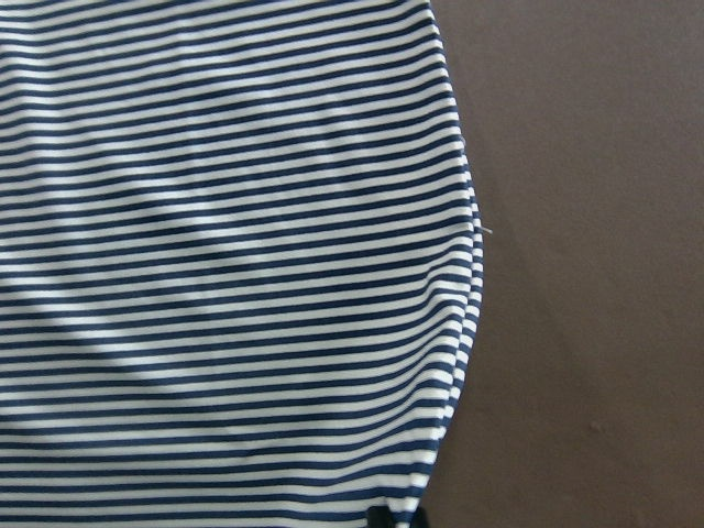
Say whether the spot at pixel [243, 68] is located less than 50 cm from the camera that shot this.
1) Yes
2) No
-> 1
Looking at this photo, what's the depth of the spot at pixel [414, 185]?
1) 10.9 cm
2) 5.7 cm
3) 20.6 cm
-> 3
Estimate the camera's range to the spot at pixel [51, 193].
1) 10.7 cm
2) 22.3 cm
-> 2
